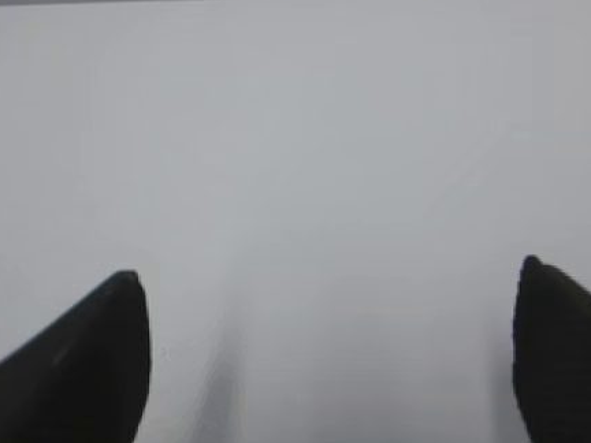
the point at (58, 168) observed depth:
0.260 metres
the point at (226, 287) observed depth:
0.209 metres
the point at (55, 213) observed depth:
0.241 metres
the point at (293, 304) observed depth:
0.202 metres
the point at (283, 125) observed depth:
0.272 metres
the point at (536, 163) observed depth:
0.241 metres
